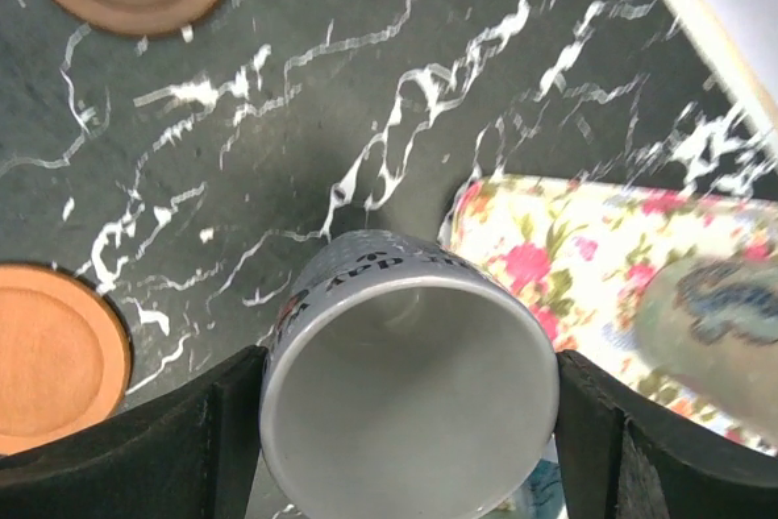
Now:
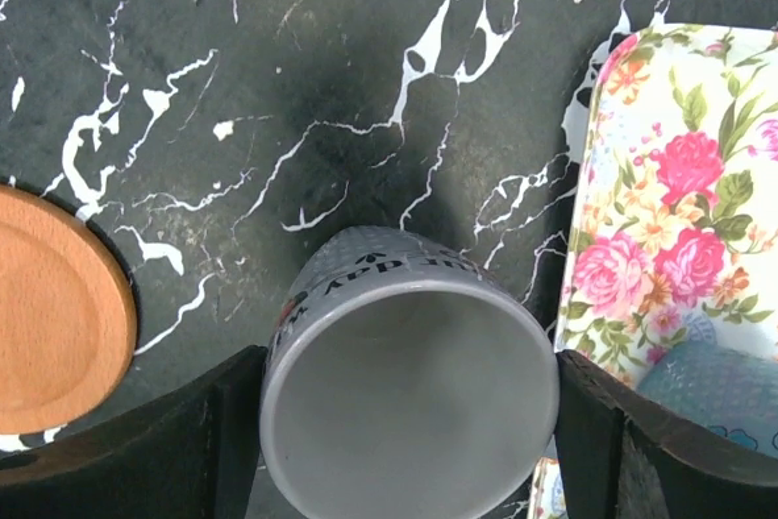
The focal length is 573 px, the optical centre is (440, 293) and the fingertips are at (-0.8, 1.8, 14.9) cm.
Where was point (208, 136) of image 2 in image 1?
[196, 239]
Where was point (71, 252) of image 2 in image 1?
[90, 315]
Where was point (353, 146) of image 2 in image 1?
[295, 248]
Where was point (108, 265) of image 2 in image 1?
[115, 325]
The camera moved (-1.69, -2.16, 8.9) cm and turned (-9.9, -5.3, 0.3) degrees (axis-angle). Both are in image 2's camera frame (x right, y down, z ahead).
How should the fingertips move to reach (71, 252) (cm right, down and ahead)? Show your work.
Match in image 1: (90, 315)
Lens distortion: small
Without the rotation = (90, 315) rotated by (9.9, 5.3, -0.3) degrees = (157, 218)
Disparity in x = 157 - 71 = 86 px
Pixels from centre = 157 - 440 = -283 px
Depth = (focal length * move right - pixels from centre * move ahead) / disparity = (573 * (-1.69) - (-283) * 8.9) / 86 = (-968.37 - (-2518.7)) / 86 = 1550.33 / 86 = 18.0 cm
Right of the camera = (x - centre x) * depth / focal length = (71 - 440) * 18.0 / 573 = -11.6 cm
Down from the camera = (y - centre y) * depth / focal length = (252 - 293) * 18.0 / 573 = -1.3 cm
Offset = (right, down, depth) - fingertips = (-11.6, -1.3, 18.0) - (-0.8, 1.8, 14.9) = (-10.8, -3.1, 3.1) cm
Would the fingertips close on that exact spot? no
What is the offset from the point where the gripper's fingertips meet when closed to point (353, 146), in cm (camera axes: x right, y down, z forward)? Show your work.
Match in image 1: (295, 248)
Lens distortion: small
Without the rotation = (295, 248) rotated by (9.9, 5.3, -0.3) degrees = (347, 148)
Disparity in x = 347 - 353 = -6 px, too small to triangulate
Estimated depth ~ 19.2 cm
Right of the camera = (x - centre x) * depth / focal length = (353 - 440) * 19.2 / 573 = -2.9 cm
Down from the camera = (y - centre y) * depth / focal length = (146 - 293) * 19.2 / 573 = -4.9 cm
Offset = (right, down, depth) - fingertips = (-2.9, -4.9, 19.2) - (-0.8, 1.8, 14.9) = (-2.1, -6.7, 4.3) cm
Would the fingertips close on that exact spot? no
